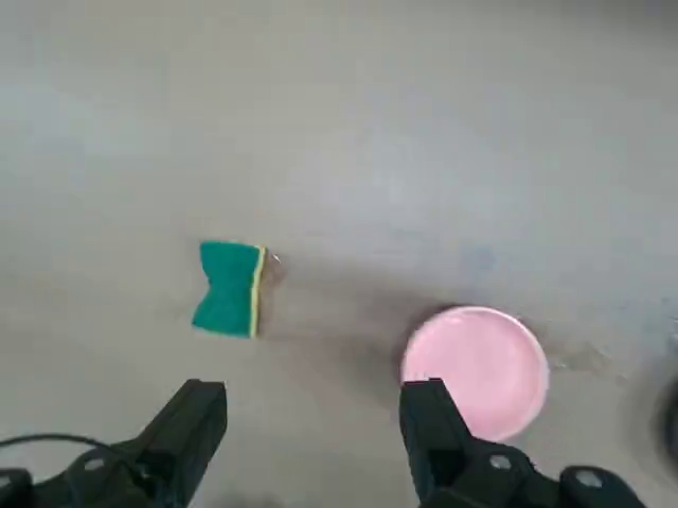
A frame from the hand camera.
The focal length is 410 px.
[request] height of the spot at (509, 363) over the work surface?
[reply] 18 millimetres
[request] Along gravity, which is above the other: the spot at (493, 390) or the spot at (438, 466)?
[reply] The spot at (438, 466)
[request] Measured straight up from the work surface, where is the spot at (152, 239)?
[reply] 0 millimetres
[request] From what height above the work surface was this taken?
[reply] 455 millimetres
